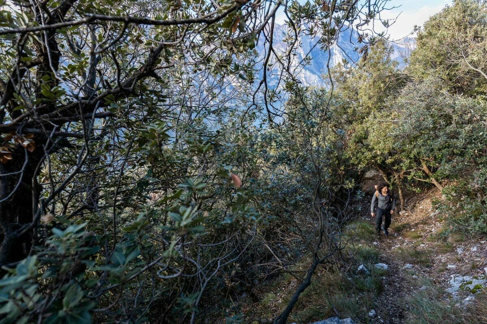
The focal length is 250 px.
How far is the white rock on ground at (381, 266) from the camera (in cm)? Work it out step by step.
Edge pixels: (374, 265), (388, 267)
Actual size ~ 28.6 cm
Apparent size = sqrt((388 - 374)**2 + (267 - 265)**2) = 14 px
Distance = focal length * actual size / apparent size = 250 * 28.6 / 14 = 510.7 cm
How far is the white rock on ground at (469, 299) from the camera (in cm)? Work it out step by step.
Edge pixels: (463, 303), (475, 295)
Actual size ~ 19.6 cm
Apparent size = sqrt((475 - 463)**2 + (303 - 295)**2) = 14 px
Distance = focal length * actual size / apparent size = 250 * 19.6 / 14 = 350.0 cm
